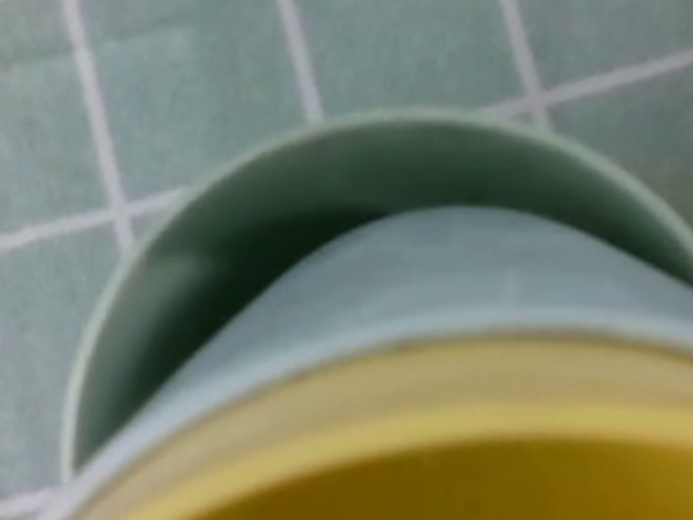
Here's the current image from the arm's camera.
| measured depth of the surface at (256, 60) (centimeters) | 28.7 |
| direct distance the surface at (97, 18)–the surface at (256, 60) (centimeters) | 3.3 |
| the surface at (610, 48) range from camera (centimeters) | 28.1 |
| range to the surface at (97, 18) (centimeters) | 29.1 |
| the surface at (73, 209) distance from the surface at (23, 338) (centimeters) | 2.6 |
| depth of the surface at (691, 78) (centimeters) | 27.9 |
